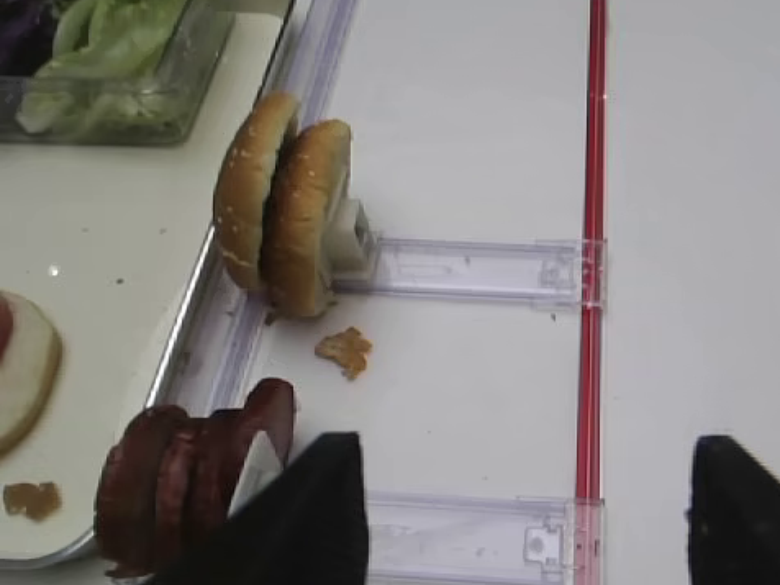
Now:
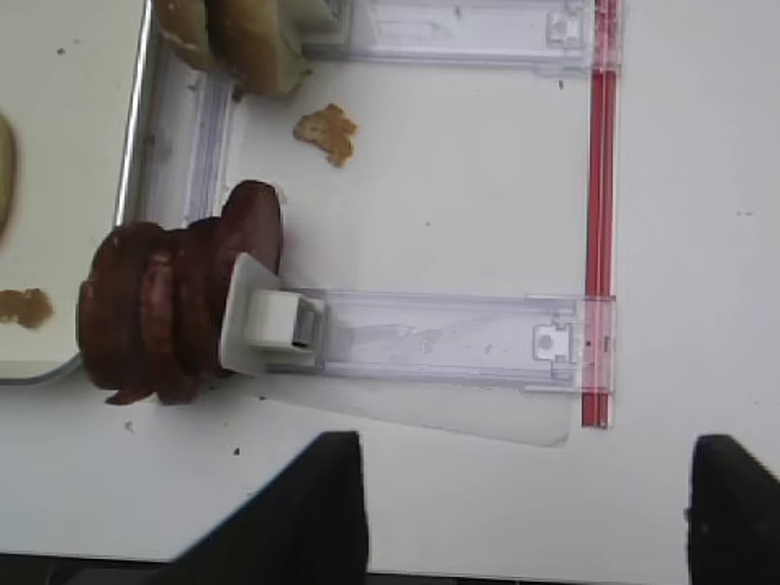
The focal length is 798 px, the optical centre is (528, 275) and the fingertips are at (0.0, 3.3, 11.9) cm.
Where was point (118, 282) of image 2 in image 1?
[144, 451]
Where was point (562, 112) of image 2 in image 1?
[554, 340]
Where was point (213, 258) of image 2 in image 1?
[232, 438]
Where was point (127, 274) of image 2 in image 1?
[153, 445]
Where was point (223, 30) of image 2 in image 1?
[273, 252]
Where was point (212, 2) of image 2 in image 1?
[267, 230]
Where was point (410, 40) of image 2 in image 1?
[425, 279]
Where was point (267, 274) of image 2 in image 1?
[277, 463]
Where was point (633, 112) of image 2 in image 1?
[617, 341]
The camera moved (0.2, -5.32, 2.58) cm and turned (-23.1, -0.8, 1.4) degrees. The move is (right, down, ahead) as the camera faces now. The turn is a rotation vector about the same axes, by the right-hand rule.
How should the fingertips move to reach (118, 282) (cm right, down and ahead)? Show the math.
Match in image 1: (144, 451)
Lens distortion: small
Without the rotation = (144, 451) rotated by (23.1, 0.8, -1.4) degrees = (161, 134)
Disparity in y = 134 − 282 = -148 px
Pixels from centre = 134 − 275 = -141 px
Depth = (focal length × move down − pixels from centre × move ahead) / disparity = (798 × (-5.32) − (-141) × 2.58) / (-148) = (-4245.36 − (-363.78)) / (-148) = -3881.58 / (-148) = 26.2 cm
Right of the camera = (x − centre x) × depth / focal length = (118 − 528) × 26.2 / 798 = -13.5 cm
Down from the camera = (y − centre y) × depth / focal length = (282 − 275) × 26.2 / 798 = 0.2 cm
Offset = (right, down, depth) − fingertips = (-13.5, 0.2, 26.2) − (0.0, 3.3, 11.9) = (-13.5, -3.1, 14.3) cm
Between the fingers? no
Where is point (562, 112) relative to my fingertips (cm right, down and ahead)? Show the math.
Match in image 1: (554, 340)
Lens distortion: small
Without the rotation = (554, 340) rotated by (23.1, 0.8, -1.4) degrees = (564, 8)
Disparity in y = 8 − 112 = -104 px
Pixels from centre = 8 − 275 = -267 px
Depth = (focal length × move down − pixels from centre × move ahead) / disparity = (798 × (-5.32) − (-267) × 2.58) / (-104) = (-4245.36 − (-688.86)) / (-104) = -3556.5 / (-104) = 34.2 cm
Right of the camera = (x − centre x) × depth / focal length = (562 − 528) × 34.2 / 798 = 1.5 cm
Down from the camera = (y − centre y) × depth / focal length = (112 − 275) × 34.2 / 798 = -7.0 cm
Offset = (right, down, depth) − fingertips = (1.5, -7.0, 34.2) − (0.0, 3.3, 11.9) = (1.5, -10.3, 22.3) cm
Between the fingers? no
